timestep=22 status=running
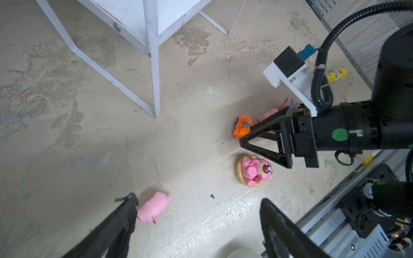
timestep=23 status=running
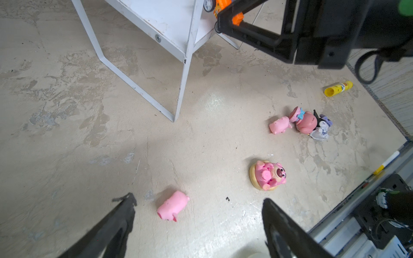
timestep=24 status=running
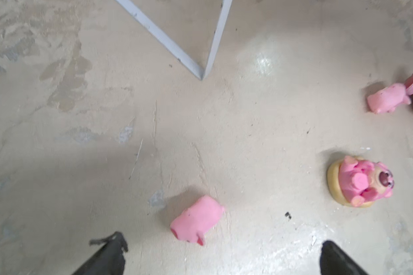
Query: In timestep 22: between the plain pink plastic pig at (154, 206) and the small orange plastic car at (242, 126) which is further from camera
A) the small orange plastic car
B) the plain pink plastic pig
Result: A
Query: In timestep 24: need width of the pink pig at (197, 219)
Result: 28 mm
